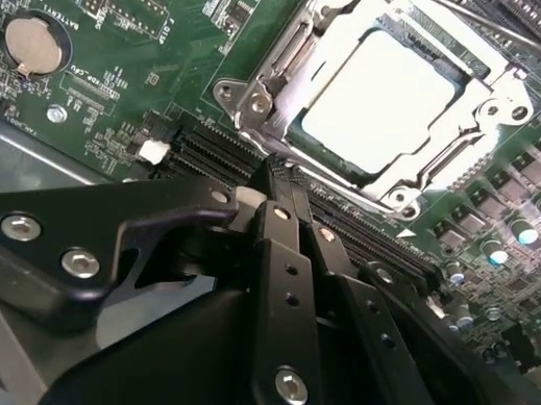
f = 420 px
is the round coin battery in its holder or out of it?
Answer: seated in its holder
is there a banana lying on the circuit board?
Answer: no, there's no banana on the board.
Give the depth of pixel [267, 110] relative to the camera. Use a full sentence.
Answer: The range from the camera to pixel [267, 110] is 15.3 centimeters.
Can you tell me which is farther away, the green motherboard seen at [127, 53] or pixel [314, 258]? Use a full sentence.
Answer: Between pixel [314, 258] and the green motherboard seen at [127, 53], the one that lies farther from the camera is the green motherboard seen at [127, 53].
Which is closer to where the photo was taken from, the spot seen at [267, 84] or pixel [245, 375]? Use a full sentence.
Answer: Between the spot seen at [267, 84] and pixel [245, 375], the one more in the foreground is pixel [245, 375].
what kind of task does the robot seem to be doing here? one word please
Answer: assembly
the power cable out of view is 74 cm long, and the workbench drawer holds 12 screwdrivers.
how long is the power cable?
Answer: the power cable is 74 cm long.
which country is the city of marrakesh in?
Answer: marrakesh is in morocco.
